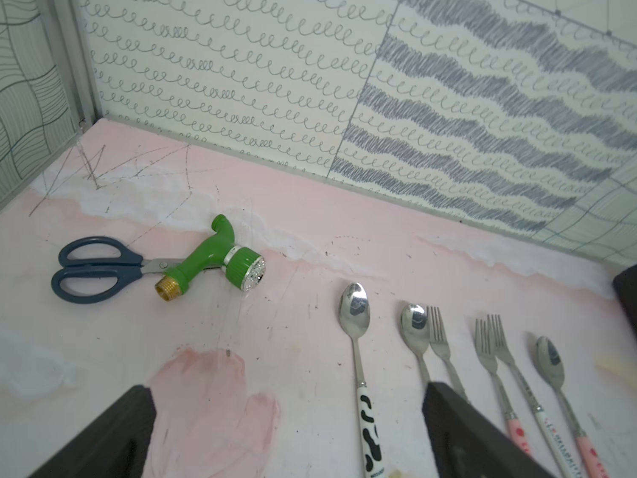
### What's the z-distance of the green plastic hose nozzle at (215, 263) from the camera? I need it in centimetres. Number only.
29.3

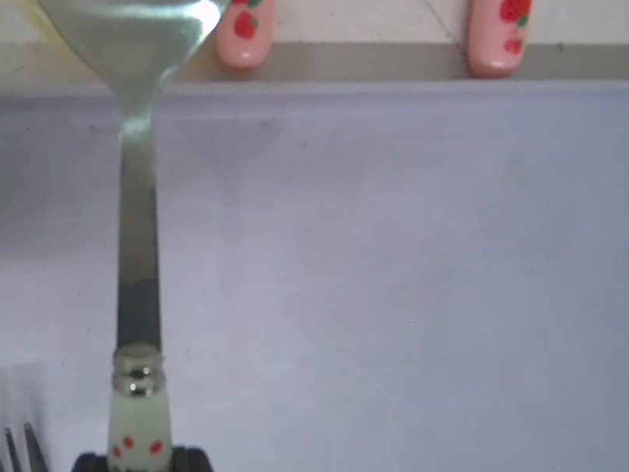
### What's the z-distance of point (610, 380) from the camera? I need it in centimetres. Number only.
23.5

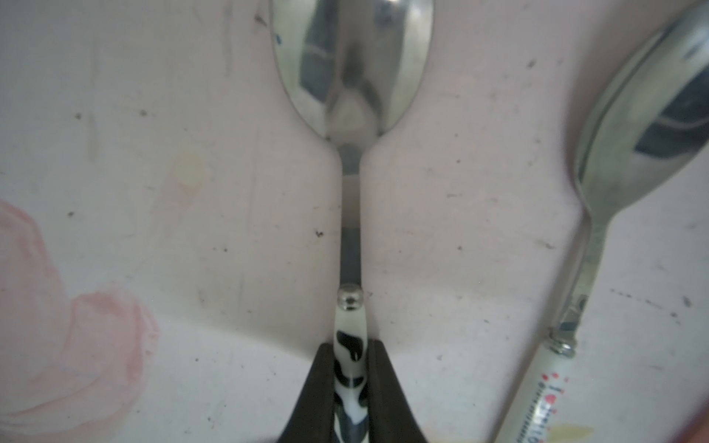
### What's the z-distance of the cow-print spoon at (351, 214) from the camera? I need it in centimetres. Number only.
7.8

